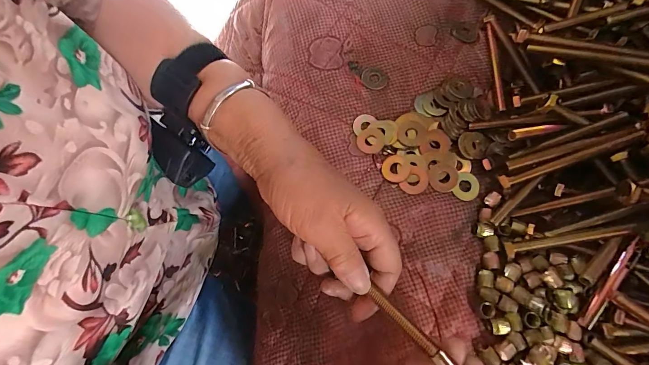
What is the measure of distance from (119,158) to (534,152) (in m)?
0.304

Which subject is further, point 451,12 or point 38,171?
point 451,12

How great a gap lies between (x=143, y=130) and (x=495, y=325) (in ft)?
0.959

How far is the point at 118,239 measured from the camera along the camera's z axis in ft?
0.725

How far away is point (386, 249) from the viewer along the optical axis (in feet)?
0.697

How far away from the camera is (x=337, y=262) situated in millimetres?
206

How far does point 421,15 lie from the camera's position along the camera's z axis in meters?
0.328

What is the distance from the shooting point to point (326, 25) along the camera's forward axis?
32.6cm

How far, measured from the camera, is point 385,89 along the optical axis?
0.306 m

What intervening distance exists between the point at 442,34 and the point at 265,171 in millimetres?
236

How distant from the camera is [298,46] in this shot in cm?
32.4

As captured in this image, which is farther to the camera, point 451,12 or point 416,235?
point 451,12

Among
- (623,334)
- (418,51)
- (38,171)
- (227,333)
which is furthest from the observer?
(227,333)

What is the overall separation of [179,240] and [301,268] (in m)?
0.117

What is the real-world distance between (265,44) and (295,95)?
0.086 metres

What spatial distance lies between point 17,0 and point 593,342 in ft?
1.339

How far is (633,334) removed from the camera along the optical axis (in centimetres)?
24.0

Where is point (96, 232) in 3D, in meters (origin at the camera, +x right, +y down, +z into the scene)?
(-0.137, 0.030, 0.205)

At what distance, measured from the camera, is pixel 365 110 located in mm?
299

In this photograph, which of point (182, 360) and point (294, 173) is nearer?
point (294, 173)

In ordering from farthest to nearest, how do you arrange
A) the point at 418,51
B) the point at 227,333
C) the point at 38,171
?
the point at 227,333
the point at 418,51
the point at 38,171

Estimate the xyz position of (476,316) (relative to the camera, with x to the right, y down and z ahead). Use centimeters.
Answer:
(11.6, 10.1, 24.7)

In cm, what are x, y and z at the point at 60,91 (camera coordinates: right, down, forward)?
(-14.5, -5.0, 18.6)
